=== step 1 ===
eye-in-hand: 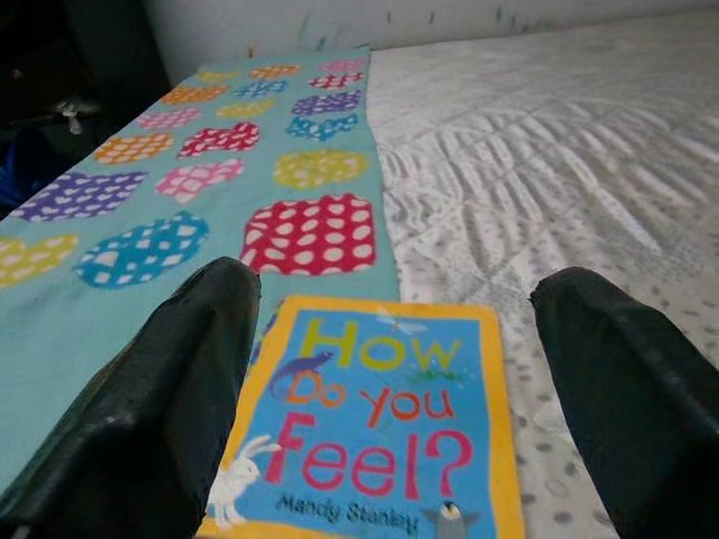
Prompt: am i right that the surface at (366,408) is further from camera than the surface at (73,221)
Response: No

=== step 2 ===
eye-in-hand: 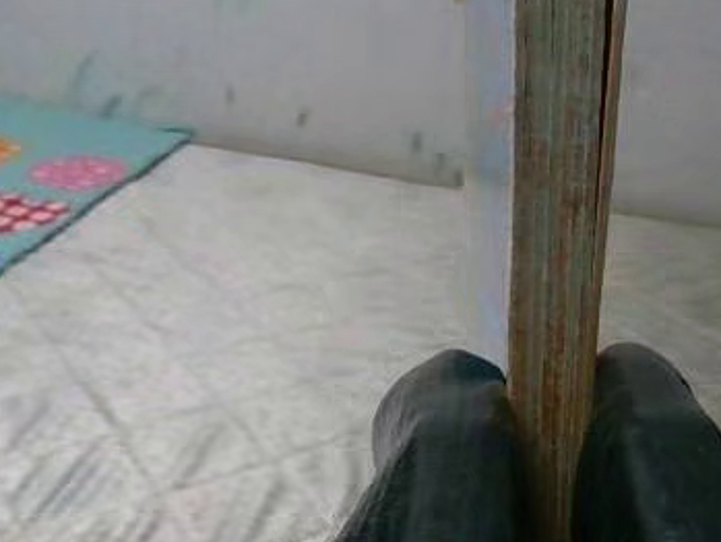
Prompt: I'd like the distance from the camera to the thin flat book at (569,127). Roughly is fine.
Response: That's 79 millimeters.

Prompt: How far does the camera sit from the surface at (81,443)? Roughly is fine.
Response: That's 736 millimeters.

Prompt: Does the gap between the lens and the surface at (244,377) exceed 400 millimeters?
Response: Yes

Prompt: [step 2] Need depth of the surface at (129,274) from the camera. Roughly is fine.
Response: Its depth is about 1021 millimeters.

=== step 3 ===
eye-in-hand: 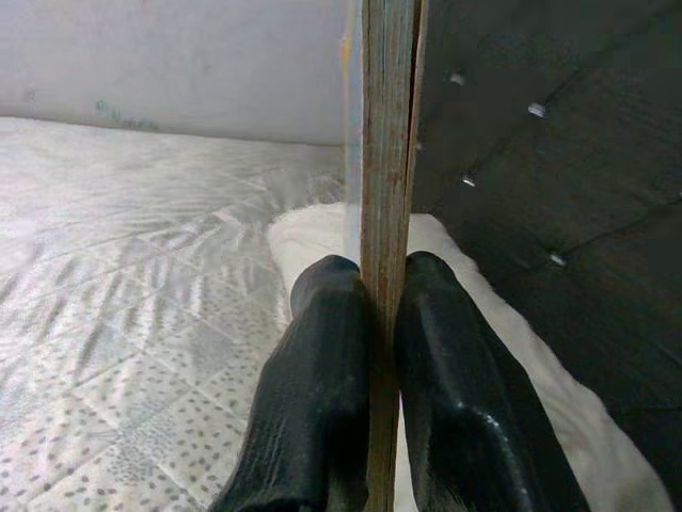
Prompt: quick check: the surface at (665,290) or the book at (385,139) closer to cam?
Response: The book at (385,139).

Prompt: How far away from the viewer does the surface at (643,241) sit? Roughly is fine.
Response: Around 544 millimeters.

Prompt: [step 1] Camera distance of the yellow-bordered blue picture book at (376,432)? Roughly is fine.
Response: It's roughly 268 millimeters from the lens.

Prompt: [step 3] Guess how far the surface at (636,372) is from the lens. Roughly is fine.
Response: Somewhere near 554 millimeters.

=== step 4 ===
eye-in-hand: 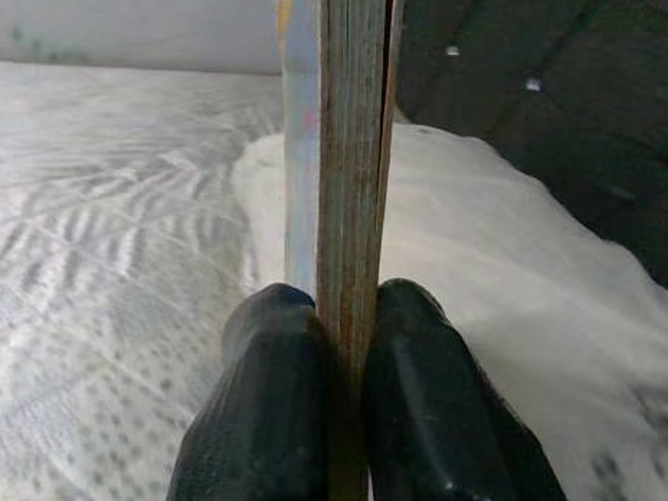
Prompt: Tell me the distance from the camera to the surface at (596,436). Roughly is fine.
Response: Somewhere near 327 millimeters.

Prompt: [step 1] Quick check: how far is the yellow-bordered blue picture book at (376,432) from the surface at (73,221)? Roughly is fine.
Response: About 501 millimeters apart.

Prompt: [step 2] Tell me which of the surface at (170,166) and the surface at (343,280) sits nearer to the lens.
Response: The surface at (343,280) is the nearer one.

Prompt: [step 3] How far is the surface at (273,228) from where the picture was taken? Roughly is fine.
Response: I'd estimate 857 millimeters.

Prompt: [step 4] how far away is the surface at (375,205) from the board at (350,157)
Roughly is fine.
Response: Straight line: 7 millimeters.

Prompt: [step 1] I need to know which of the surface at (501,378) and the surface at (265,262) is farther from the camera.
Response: Probably the surface at (265,262).

